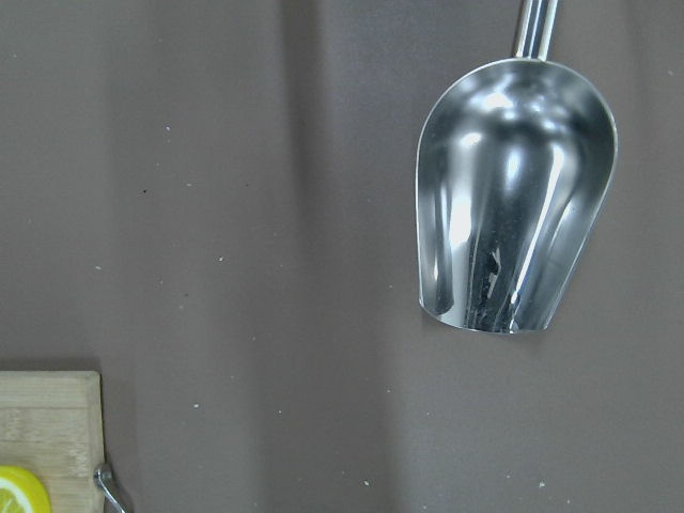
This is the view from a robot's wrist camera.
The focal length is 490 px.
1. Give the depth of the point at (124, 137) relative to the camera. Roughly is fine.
33 centimetres
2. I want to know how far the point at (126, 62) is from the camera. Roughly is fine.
33 centimetres
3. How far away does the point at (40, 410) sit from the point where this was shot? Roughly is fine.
32 centimetres
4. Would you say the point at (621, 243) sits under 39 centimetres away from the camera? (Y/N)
Y
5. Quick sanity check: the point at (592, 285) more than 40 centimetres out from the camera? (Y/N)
N
